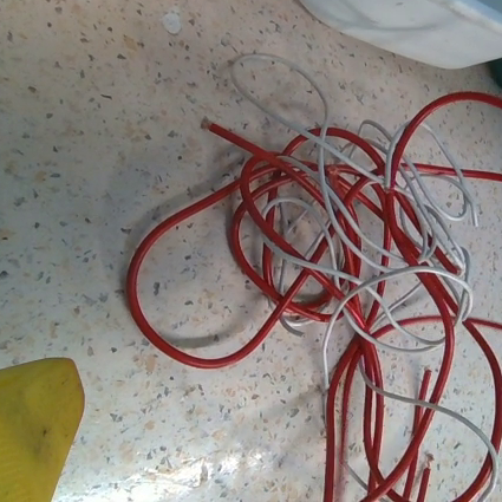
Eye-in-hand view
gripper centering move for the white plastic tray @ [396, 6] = right 3 cm, up 7 cm
